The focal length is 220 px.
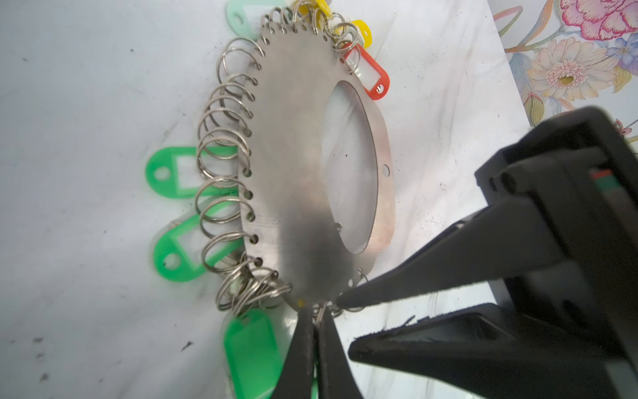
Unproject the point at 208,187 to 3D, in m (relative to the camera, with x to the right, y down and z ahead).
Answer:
(-0.052, -0.003, 0.108)

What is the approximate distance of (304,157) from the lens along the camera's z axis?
0.446 feet

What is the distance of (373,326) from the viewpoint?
15.0cm

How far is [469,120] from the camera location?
0.305m

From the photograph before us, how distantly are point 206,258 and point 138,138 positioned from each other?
0.188ft

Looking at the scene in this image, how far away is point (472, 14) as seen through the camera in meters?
0.400

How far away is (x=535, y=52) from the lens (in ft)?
1.641

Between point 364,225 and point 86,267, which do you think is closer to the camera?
point 86,267

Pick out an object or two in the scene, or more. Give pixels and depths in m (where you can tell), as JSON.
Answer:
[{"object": "keyring", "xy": [293, 173]}, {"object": "red-orange tag", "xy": [371, 74], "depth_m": 0.197}]

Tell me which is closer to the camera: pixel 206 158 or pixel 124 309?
pixel 124 309

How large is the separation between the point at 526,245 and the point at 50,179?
0.530 feet

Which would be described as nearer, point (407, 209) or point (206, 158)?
point (206, 158)

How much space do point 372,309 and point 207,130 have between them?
144 mm

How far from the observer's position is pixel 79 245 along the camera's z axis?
0.081 meters

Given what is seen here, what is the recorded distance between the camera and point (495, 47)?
1.460 ft

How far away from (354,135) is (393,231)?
0.254ft

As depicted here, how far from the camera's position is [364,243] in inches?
6.17

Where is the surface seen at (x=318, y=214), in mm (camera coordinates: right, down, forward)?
(2, 12, 133)
